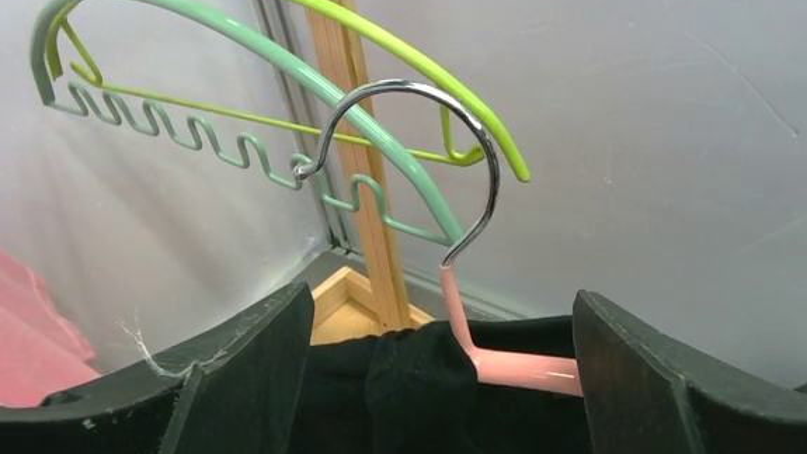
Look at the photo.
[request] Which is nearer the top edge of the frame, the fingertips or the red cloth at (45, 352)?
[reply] The fingertips
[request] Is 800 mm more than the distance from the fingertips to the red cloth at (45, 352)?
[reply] Yes
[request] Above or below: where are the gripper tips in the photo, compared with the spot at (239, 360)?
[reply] Above
